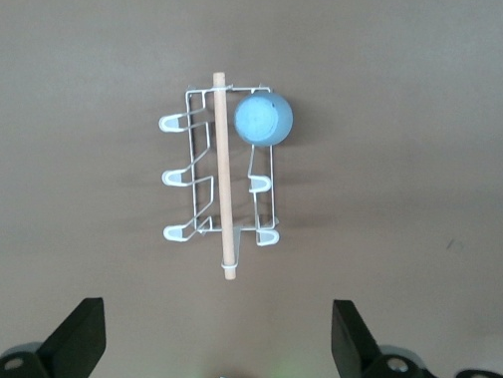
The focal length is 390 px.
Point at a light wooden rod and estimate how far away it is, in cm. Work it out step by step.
Pixel: (220, 178)
Edge pixels: (219, 72), (229, 279)
Span in the image = sqrt((229 - 219)^2 + (279 - 72)^2) = 207 px
Real span: about 25.1 cm
Depth = focal length * real span / span in the image = 390 * 25.1 / 207 = 47.3 cm
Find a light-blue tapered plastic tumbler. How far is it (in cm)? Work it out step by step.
Pixel: (264, 119)
Edge pixels: (263, 92), (263, 146)
Span in the image = 146 - 92 = 54 px
Real span: about 6.5 cm
Depth = focal length * real span / span in the image = 390 * 6.5 / 54 = 46.9 cm
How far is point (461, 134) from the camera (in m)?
0.613
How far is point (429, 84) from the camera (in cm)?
59.9
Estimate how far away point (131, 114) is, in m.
0.625
